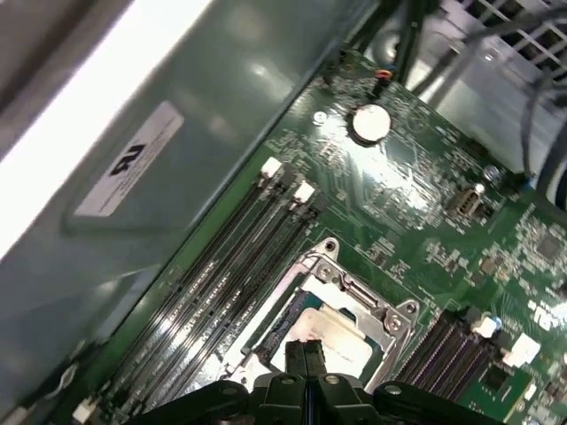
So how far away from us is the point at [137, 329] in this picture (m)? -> 0.182
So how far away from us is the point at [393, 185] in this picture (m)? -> 0.192
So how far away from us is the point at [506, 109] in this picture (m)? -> 0.210
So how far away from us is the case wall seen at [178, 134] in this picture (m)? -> 0.091
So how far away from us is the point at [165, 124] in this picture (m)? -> 0.080
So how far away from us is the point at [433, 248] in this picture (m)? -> 0.192
